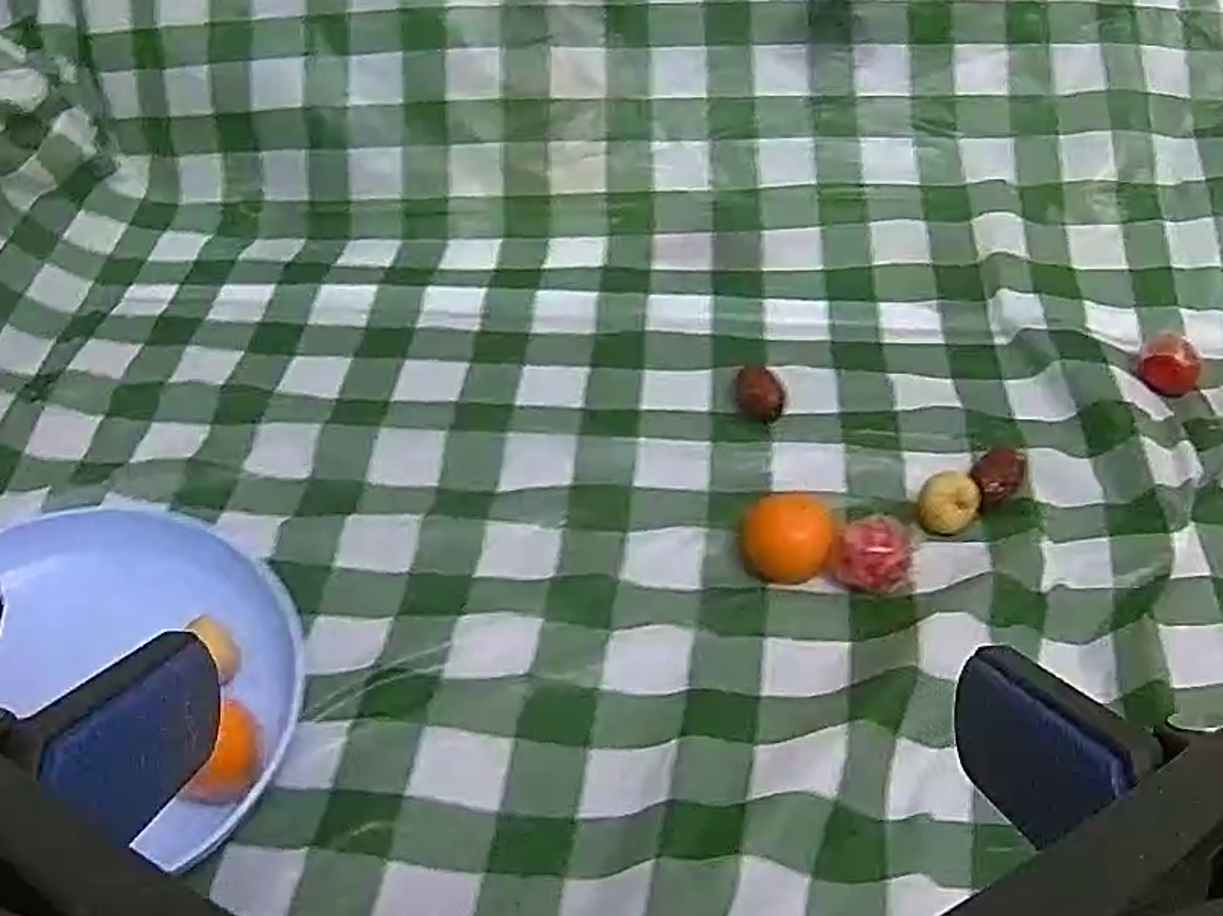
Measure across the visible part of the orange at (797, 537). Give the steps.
Physical size ≈ 3.8 cm
Edge pixels: (742, 537), (834, 537)
Size in pixels = 834 − 742 = 92 px
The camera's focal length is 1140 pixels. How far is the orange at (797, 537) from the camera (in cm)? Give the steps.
Depth = focal length × physical size ÷ size in pixels = 1140 × 3.8 ÷ 92 = 47.1 cm
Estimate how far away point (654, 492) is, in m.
0.510
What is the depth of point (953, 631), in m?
0.416
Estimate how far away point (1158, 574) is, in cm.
43.1
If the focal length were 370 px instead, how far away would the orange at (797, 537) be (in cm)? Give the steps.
Depth = focal length × physical size ÷ size in pixels = 370 × 3.8 ÷ 92 = 15.3 cm
